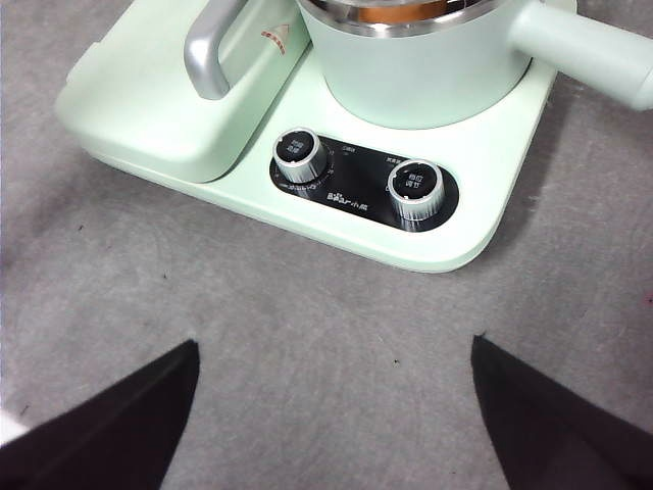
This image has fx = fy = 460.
What's the depth of the point at (97, 421) in this frame (cm)? No need to be exact. -> Depth: 8 centimetres.
What's the camera's distance to the point at (80, 106) (cm)? No need to be exact. -> About 36 centimetres.
how far away is the point at (571, 355) from the camera in this shot
[cm] No need to be exact. -> It's about 28 centimetres away.
Need to know if the point at (22, 35) is further from the camera than the point at (183, 100). -> Yes.
